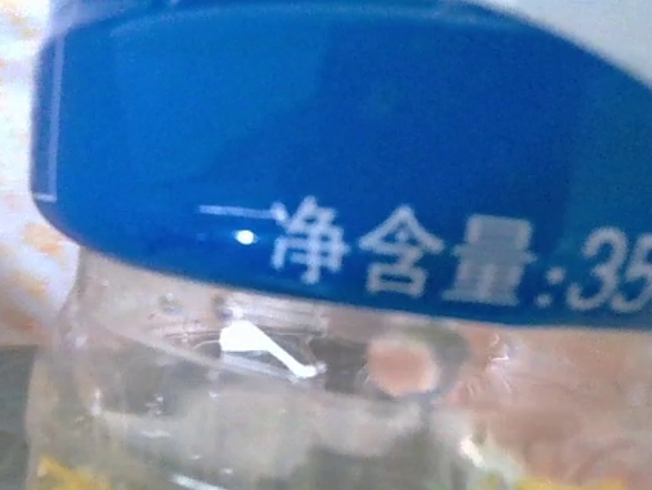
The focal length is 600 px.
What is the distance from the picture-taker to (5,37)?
1.540 feet

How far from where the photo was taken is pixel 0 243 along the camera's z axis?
655 mm

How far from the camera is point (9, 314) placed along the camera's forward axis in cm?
75.5

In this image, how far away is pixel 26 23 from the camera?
0.458m

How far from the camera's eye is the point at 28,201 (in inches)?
23.53

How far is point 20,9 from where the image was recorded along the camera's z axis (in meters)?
0.450

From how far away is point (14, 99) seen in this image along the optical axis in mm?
510
